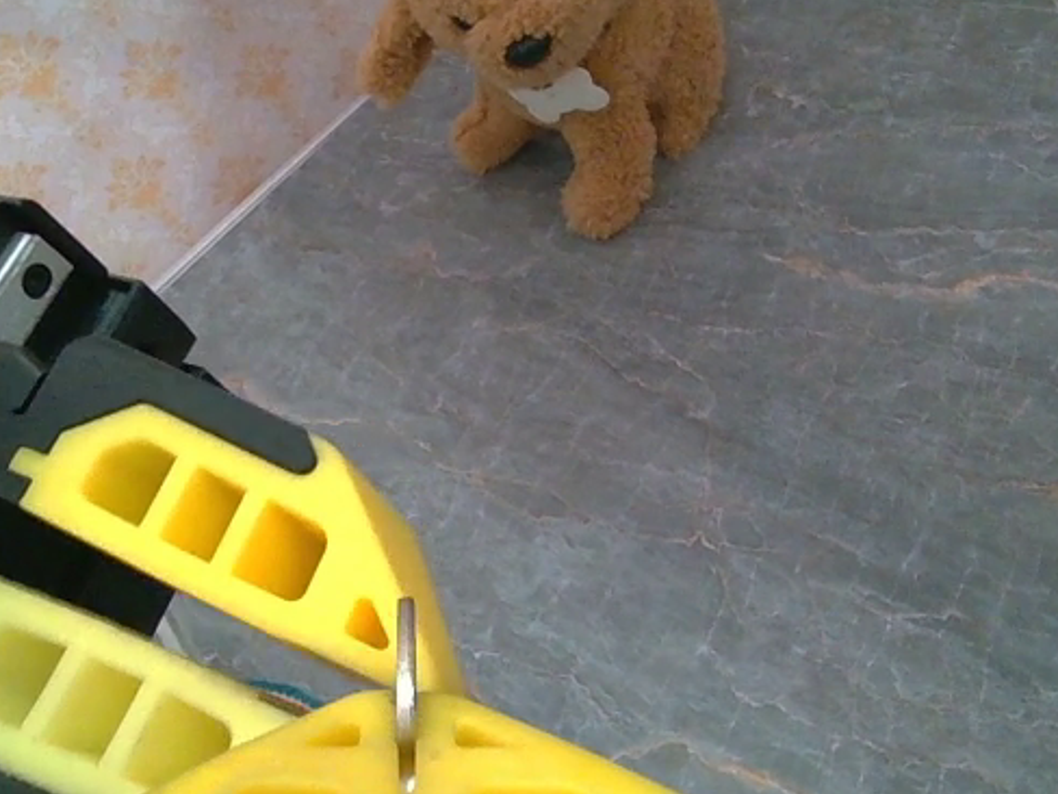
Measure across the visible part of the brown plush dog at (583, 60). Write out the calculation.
True size ≈ 20.8 cm
Opposite edges: (387, 5), (719, 98)
Apparent size = √((719 - 387)² + (98 - 5)²) = 345 px
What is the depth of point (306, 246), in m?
0.63
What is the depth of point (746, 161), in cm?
50.0
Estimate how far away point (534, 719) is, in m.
0.40
